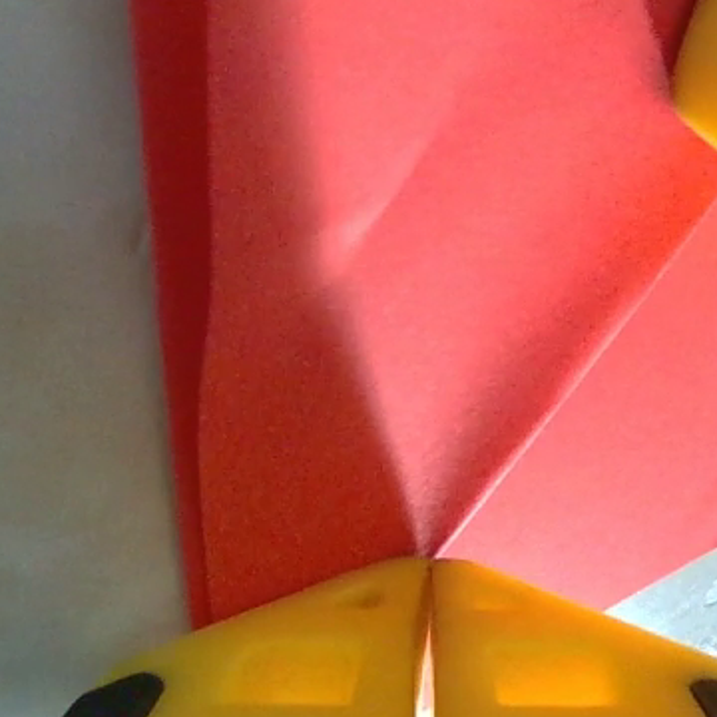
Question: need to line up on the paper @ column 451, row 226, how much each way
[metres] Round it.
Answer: Shift it 0.00 metres right and 0.05 metres up.

